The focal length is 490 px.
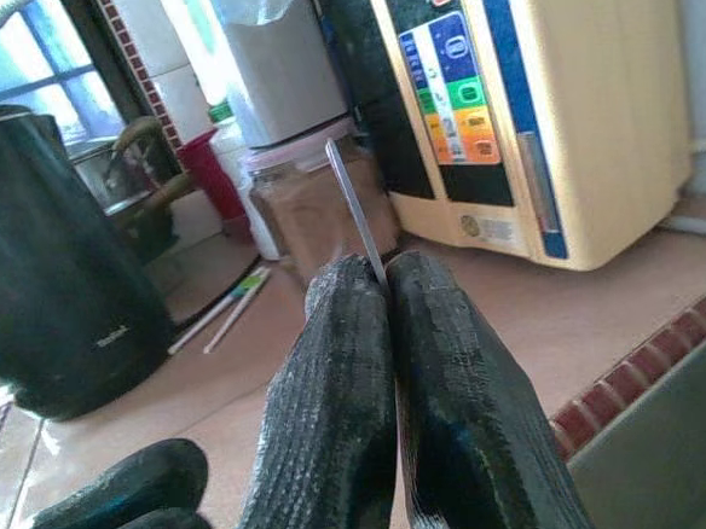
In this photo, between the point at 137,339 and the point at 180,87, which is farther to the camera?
the point at 180,87

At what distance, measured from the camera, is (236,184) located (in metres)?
0.599

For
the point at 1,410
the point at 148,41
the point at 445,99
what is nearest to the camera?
the point at 445,99

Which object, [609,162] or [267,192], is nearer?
[609,162]

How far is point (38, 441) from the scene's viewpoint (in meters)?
0.447

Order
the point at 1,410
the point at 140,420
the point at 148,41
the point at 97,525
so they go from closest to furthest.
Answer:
1. the point at 97,525
2. the point at 140,420
3. the point at 1,410
4. the point at 148,41

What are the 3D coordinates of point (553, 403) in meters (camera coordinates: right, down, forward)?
(0.108, 0.075, 0.260)

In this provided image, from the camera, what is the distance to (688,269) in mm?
310

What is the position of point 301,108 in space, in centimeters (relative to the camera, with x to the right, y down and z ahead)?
(-4.8, -14.7, 45.0)

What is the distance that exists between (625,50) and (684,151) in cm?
11.4

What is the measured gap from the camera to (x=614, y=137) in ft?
0.966

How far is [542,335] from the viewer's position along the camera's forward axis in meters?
0.309

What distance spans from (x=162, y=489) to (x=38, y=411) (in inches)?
15.70

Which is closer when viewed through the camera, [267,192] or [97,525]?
[97,525]

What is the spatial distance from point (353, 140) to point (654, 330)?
295 millimetres

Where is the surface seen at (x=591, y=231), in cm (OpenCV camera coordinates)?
(15.1, -2.1, 30.2)

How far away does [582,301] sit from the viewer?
32.3 centimetres

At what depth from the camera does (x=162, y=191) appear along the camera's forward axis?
24.70 inches

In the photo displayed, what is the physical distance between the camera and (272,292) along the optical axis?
539 millimetres

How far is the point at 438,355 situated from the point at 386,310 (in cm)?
1.5

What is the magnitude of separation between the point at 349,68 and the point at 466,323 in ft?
1.324

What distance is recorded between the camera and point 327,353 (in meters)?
0.065

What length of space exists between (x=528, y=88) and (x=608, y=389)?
17.3cm
